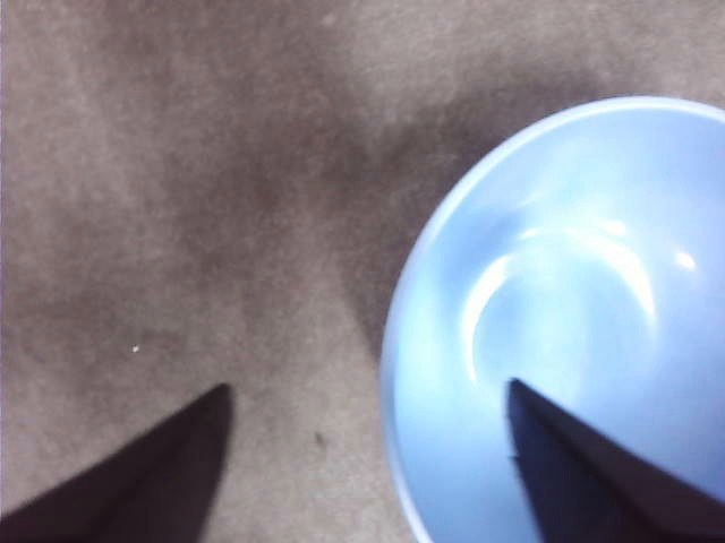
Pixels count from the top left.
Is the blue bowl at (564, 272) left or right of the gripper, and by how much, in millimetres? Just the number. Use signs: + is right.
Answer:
63
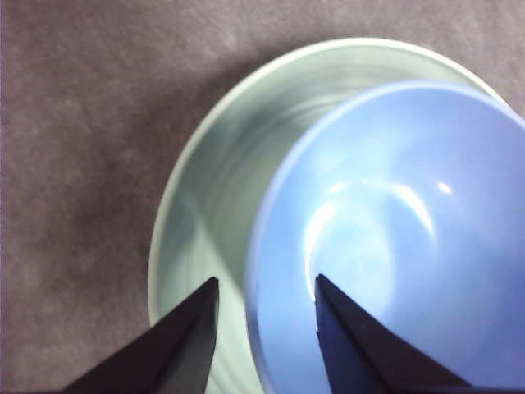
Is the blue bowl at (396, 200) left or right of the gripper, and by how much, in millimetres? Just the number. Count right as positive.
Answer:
59
